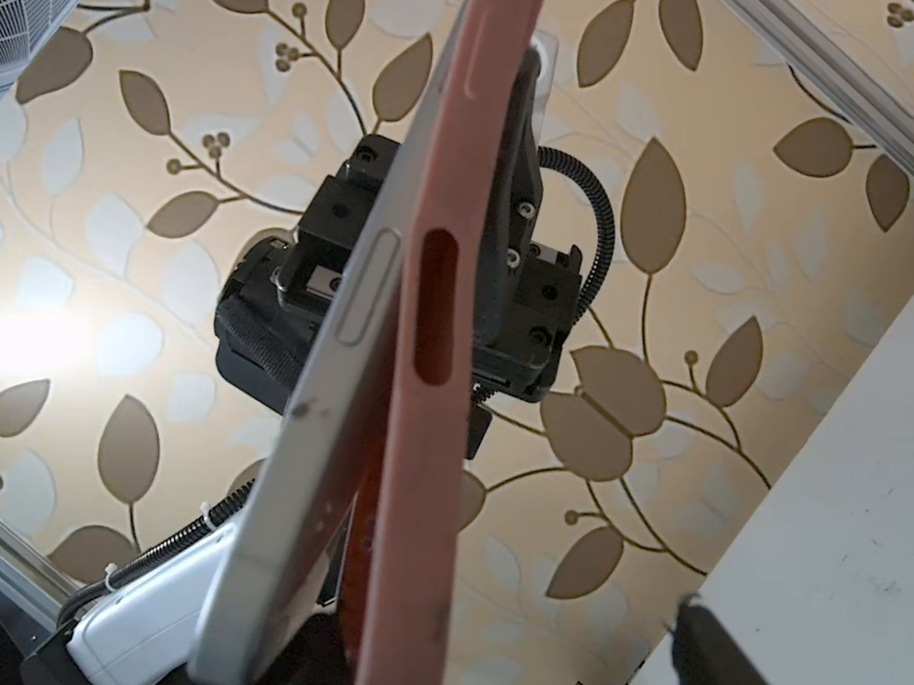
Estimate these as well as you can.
**Question:** Estimate the left/right move needed to align the gripper with the pink phone case at (x=406, y=623). (in m) Roughly is fine.
**Answer:** 0.01 m left

